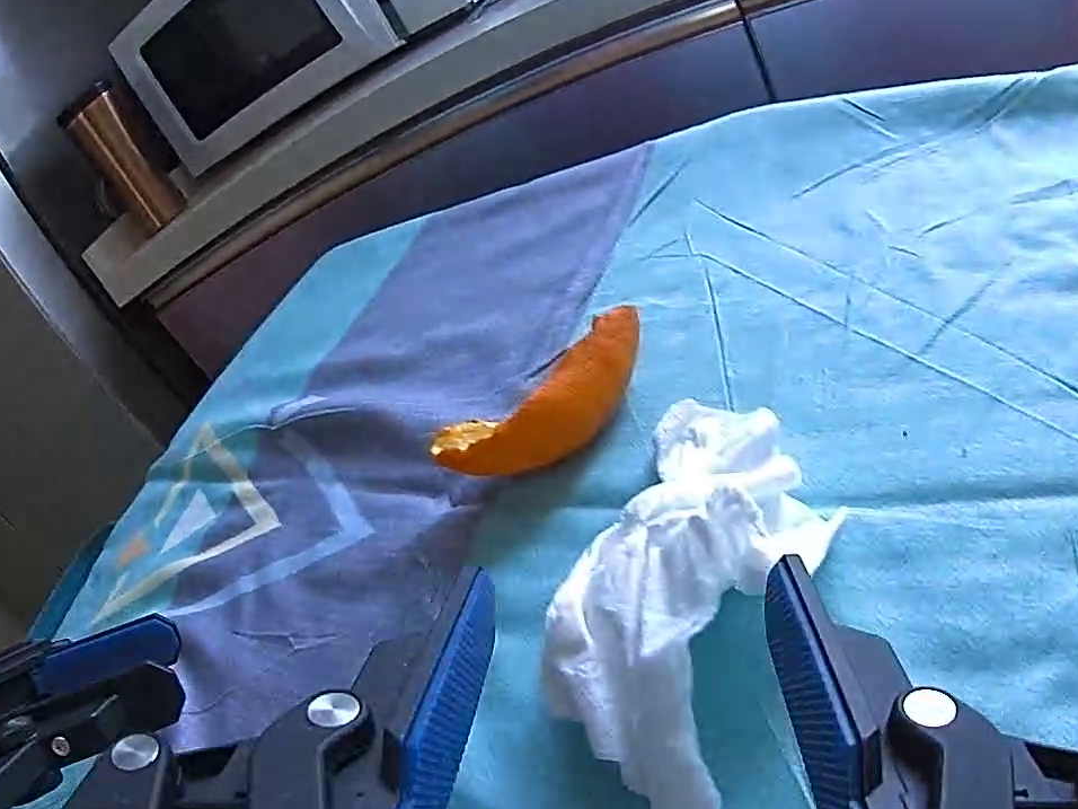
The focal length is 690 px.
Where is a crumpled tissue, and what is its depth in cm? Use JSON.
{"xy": [679, 644], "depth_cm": 12.2}
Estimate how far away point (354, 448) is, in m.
0.275
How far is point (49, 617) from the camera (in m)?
0.426
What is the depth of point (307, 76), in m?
0.671
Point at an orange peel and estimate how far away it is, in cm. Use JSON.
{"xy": [549, 419], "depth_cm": 20.5}
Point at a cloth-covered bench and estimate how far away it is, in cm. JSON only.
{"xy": [1074, 351], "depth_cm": 16.4}
